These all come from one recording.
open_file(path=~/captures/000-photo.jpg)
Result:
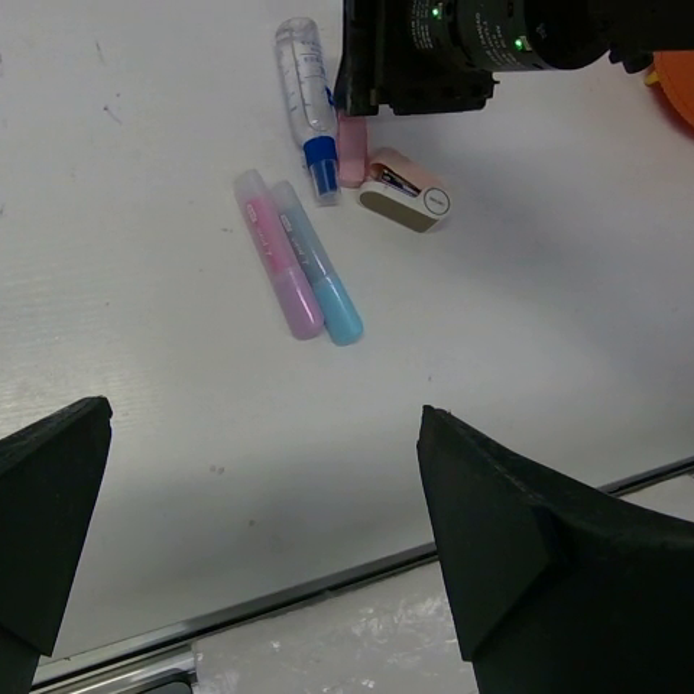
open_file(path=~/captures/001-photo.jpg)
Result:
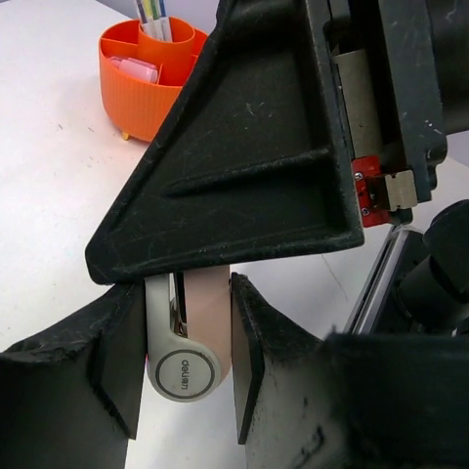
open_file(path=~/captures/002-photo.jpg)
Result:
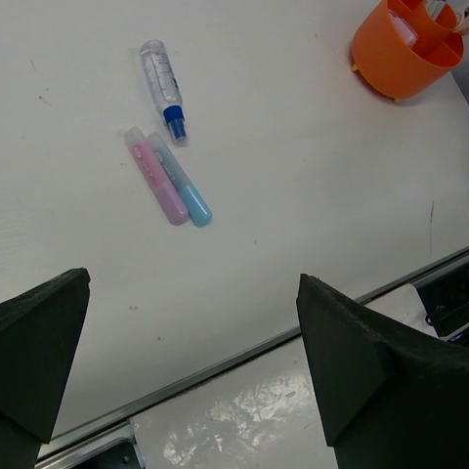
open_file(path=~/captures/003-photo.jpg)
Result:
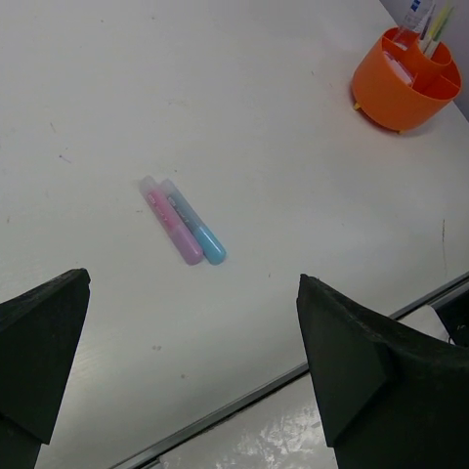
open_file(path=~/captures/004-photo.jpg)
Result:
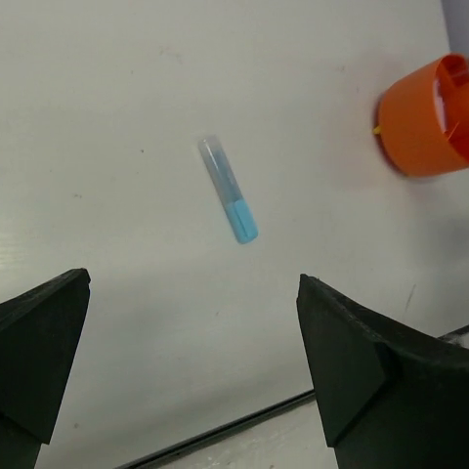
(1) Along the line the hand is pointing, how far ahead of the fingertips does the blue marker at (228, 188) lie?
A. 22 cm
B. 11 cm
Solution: A.
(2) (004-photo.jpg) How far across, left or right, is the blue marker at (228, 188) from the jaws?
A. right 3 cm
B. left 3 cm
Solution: A.
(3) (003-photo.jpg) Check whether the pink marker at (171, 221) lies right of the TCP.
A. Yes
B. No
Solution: B.
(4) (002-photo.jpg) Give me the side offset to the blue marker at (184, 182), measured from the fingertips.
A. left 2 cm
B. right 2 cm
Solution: A.
